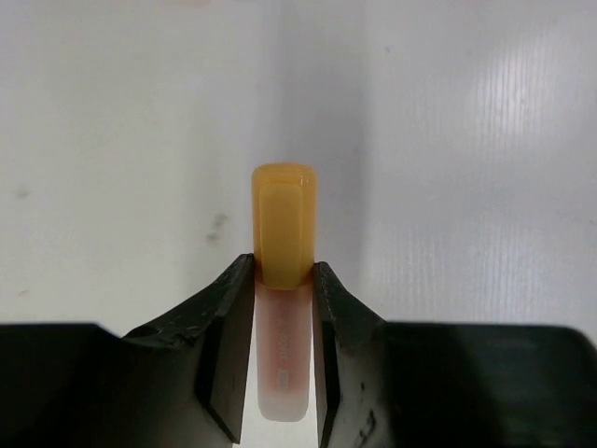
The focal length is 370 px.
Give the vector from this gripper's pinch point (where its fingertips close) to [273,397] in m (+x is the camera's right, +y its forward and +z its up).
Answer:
(-0.005, 0.013, -0.059)

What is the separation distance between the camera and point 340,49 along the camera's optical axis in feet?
0.92

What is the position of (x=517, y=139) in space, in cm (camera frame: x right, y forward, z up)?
(16.3, 27.0, 6.5)

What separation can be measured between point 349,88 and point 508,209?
5.92 inches

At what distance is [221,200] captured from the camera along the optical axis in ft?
0.95

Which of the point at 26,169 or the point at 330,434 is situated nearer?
the point at 330,434

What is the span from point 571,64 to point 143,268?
14.22 inches

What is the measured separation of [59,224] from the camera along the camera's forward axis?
0.30 m

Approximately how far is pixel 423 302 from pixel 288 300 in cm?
16.5

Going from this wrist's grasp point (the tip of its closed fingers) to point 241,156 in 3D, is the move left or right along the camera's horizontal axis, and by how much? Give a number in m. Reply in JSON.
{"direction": "left", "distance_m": 0.039}

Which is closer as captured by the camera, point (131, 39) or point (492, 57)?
point (492, 57)

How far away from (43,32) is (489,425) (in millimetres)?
400

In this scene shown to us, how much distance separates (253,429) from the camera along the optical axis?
0.29m

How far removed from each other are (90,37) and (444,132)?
0.972 ft

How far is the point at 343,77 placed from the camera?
28.1 centimetres

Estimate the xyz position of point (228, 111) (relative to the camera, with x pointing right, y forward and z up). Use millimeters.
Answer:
(-56, 289, 92)

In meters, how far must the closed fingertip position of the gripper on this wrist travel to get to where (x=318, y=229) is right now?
0.14

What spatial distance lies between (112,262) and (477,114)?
0.31m

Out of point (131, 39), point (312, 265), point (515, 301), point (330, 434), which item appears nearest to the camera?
point (330, 434)

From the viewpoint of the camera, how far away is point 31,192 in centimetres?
30.5

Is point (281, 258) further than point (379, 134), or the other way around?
point (379, 134)

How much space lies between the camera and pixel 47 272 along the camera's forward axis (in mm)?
303

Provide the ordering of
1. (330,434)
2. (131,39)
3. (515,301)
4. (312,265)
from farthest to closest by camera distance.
(131,39), (515,301), (312,265), (330,434)

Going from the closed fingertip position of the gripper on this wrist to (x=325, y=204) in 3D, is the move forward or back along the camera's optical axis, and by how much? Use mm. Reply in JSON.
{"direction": "forward", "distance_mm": 133}

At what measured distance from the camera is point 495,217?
0.889 feet

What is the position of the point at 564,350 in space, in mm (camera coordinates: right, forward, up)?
(24, 33, -11)

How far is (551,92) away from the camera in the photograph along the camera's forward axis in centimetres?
26.8
